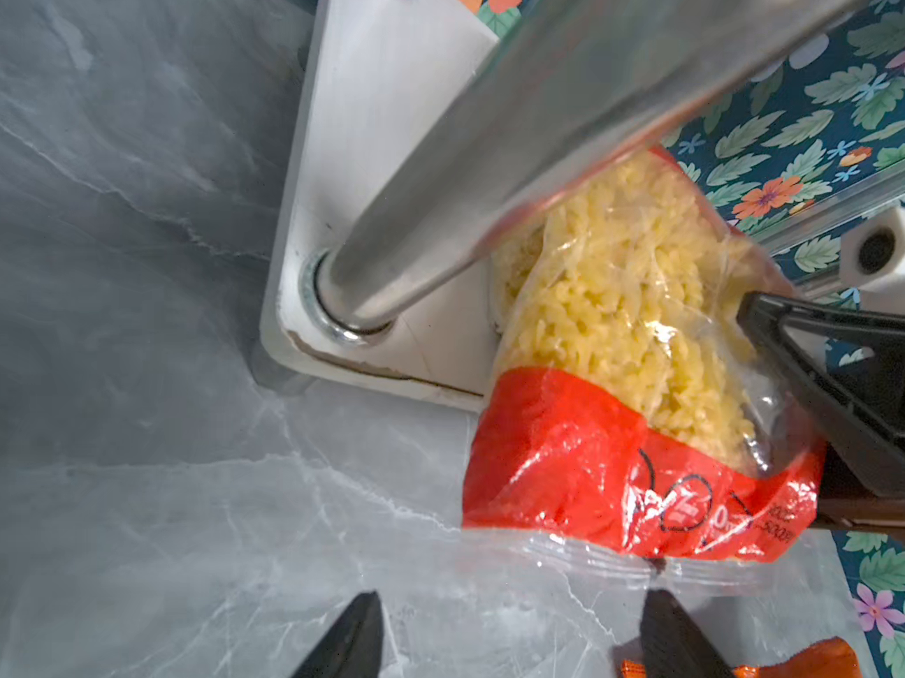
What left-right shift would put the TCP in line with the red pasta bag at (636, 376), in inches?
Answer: right by 1.4
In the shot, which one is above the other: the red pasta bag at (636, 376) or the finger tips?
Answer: the red pasta bag at (636, 376)
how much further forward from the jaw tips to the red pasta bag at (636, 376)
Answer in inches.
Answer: 2.5
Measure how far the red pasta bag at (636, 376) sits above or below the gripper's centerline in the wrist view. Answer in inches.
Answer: up by 0.6
